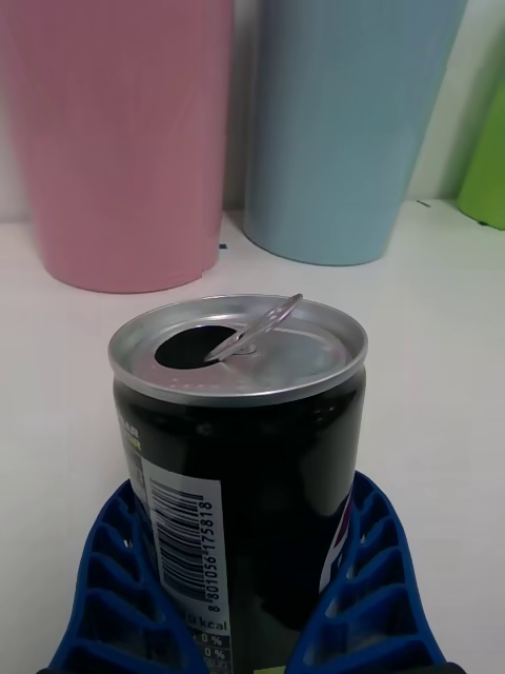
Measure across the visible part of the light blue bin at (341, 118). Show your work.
True span ≈ 14.0 cm
Edge pixels: (252, 122), (423, 134)
Apparent span = √((423 - 252)² + (134 - 122)²) = 171 px
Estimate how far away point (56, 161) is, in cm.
25.3
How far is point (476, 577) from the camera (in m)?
0.158
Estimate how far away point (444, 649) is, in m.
0.139
